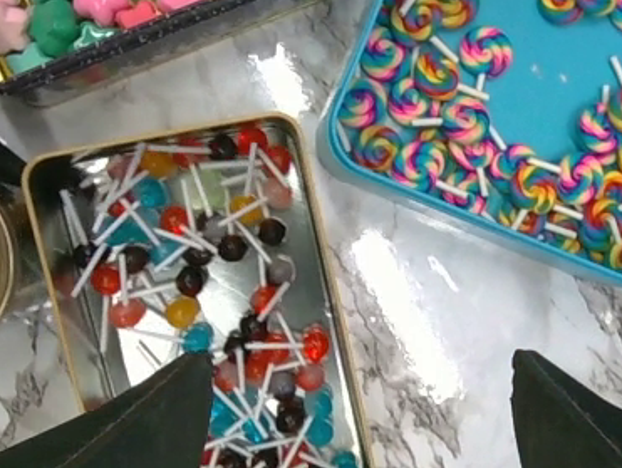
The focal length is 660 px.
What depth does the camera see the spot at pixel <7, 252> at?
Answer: 0.254 metres.
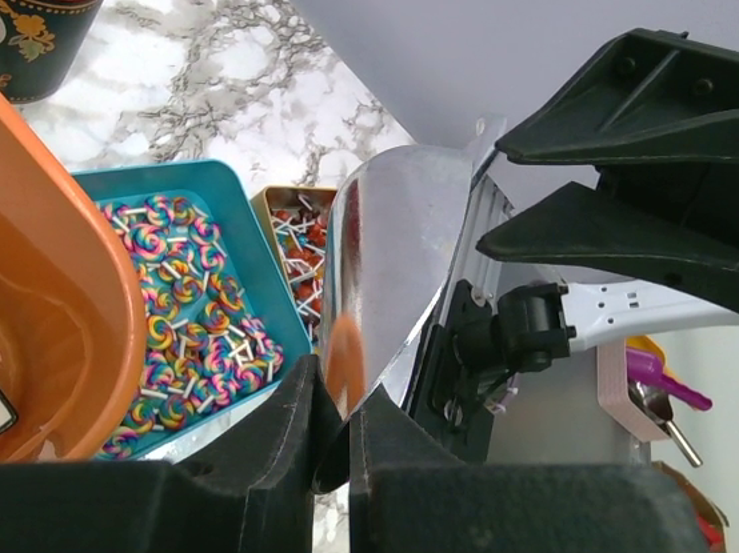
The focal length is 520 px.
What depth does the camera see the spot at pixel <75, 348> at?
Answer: 0.248 metres.
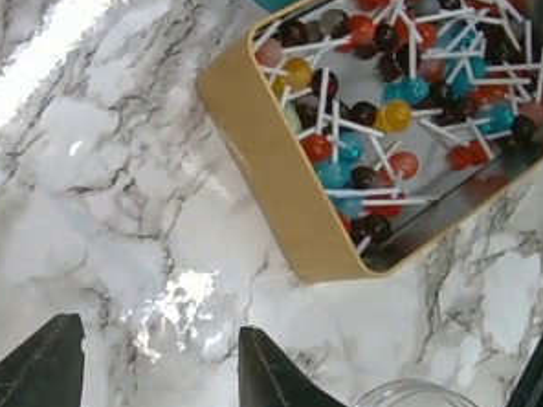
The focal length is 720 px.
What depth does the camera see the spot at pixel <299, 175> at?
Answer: 0.294 metres.
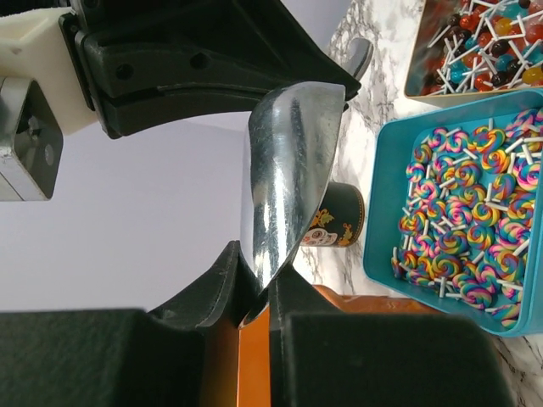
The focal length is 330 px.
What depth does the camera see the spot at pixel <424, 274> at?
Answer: 0.360 metres.
